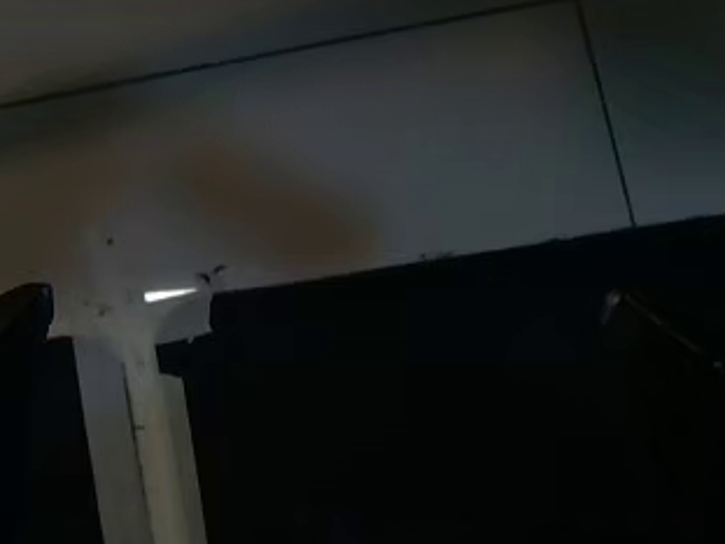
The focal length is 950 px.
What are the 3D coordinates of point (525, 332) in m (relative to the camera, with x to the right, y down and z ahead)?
(0.085, 0.031, 0.515)

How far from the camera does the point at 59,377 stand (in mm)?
513

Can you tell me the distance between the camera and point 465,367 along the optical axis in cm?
51.2

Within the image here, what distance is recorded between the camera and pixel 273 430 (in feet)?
1.664

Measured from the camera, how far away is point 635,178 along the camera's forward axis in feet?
1.752

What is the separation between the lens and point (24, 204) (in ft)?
1.737

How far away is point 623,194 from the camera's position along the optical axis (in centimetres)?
53.2

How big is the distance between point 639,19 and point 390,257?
0.657ft

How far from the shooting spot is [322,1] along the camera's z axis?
55.0cm

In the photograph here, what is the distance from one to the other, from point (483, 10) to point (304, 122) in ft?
0.408

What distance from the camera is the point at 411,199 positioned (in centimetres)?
53.0

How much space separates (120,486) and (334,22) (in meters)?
0.286

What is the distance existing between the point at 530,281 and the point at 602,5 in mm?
169

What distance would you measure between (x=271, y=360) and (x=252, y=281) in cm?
4.4

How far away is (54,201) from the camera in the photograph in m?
0.529

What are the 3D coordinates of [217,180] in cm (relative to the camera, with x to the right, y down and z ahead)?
(-8.2, -5.2, 53.1)

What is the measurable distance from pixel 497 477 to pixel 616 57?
24.2cm

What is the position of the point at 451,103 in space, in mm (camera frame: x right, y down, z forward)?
(50, -96, 540)
